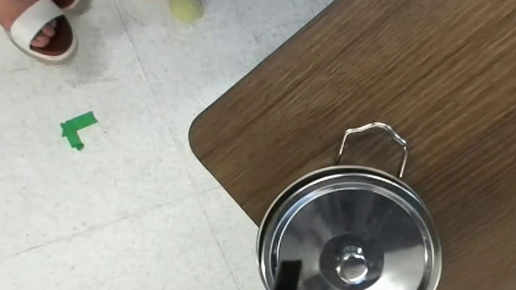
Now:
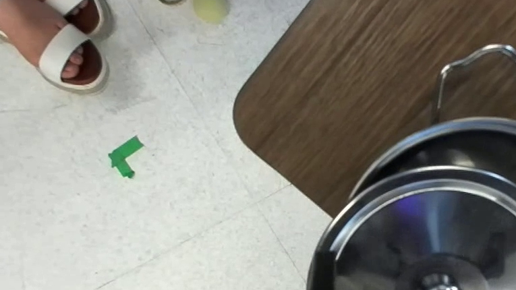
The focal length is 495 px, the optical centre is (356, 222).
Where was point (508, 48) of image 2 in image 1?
[382, 123]
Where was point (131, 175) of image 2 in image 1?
[80, 147]
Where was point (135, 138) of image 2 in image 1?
[90, 113]
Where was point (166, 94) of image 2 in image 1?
[128, 78]
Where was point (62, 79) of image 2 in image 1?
[30, 46]
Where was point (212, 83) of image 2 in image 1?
[175, 77]
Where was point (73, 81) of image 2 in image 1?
[41, 51]
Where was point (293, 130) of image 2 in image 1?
[230, 150]
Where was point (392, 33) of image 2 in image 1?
[307, 99]
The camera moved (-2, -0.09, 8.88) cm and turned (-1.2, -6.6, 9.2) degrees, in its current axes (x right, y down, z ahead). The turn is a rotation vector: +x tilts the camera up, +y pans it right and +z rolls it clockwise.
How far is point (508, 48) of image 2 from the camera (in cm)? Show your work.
Same point in image 1: (382, 123)
Lens distortion: small
Corrected for the turn = (382, 123) rotated by (1.2, 6.6, -9.2) degrees = (422, 104)
Disparity in x = 422 - 508 = -86 px
Pixels from centre = 422 - 356 = 66 px
Depth = (focal length · move right - pixels from centre · move ahead) / disparity = (495 · (-2) - 66 · 8.88) / (-86) = (-990 - 586.08) / (-86) = -1576.08 / (-86) = 18.3 cm
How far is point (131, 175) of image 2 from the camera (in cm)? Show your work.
Same point in image 1: (80, 147)
Lens distortion: small
Corrected for the turn = (80, 147) rotated by (1.2, 6.6, -9.2) degrees = (141, 179)
Disparity in x = 141 - 131 = 10 px
Pixels from centre = 141 - 356 = -215 px
Depth = (focal length · move right - pixels from centre · move ahead) / disparity = (495 · (-2) - (-215) · 8.88) / 10 = (-990 - (-1909.2)) / 10 = 919.2 / 10 = 91.9 cm
